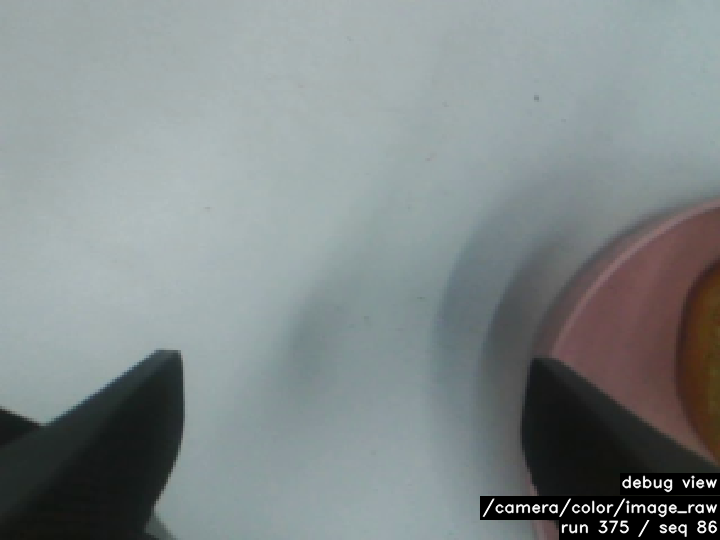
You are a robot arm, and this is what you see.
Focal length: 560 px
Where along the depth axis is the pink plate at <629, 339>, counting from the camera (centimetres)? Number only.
23.7
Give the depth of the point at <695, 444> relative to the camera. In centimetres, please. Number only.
23.9
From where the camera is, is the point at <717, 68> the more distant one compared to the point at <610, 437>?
yes
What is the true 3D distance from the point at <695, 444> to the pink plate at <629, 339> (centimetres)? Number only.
5.3
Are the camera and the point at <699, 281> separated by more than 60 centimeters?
no
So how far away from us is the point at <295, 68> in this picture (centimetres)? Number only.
23.1
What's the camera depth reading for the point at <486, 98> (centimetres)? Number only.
24.0
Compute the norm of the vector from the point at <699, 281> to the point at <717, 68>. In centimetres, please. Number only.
9.7
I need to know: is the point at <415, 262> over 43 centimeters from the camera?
no
